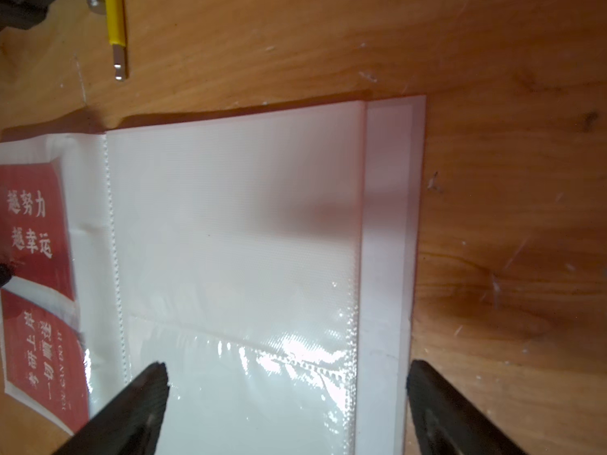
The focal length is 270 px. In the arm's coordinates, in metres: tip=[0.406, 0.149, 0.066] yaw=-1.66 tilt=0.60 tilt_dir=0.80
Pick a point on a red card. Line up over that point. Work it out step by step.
Red card: at (24, 188)
Where the gripper would land: (335, 323)
Gap right in the image ≈ -0.281 m
Gap up in the image ≈ 0.063 m
Image right, in the arm's axes = (cos(yaw), sin(yaw)) = (cos(-1.66), sin(-1.66)) = (-0.089, -0.996)
Image up, in the arm's axes = (-sin(yaw), cos(yaw)) = (0.996, -0.089)
Move = gap right × image right + gap up × image up = -0.281 × (-0.089, -0.996) + 0.063 × (0.996, -0.089) = (0.088, 0.274) m
New position = tip + move = (0.406, 0.149) + (0.088, 0.274) = (0.494, 0.423) m
Distance to move = √(0.088² + 0.274²) = 0.288 m
Lined up before the move (within 0.02 m)? 0.288 ≥ 0.02, so no
